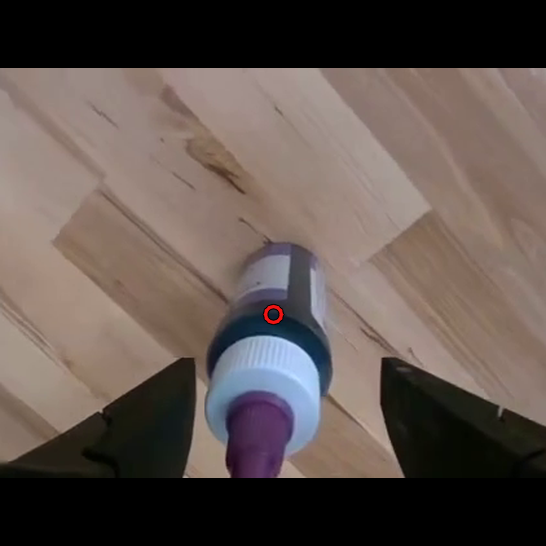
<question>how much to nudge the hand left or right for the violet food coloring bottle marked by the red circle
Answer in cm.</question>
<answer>left by 0.5 centimetres</answer>
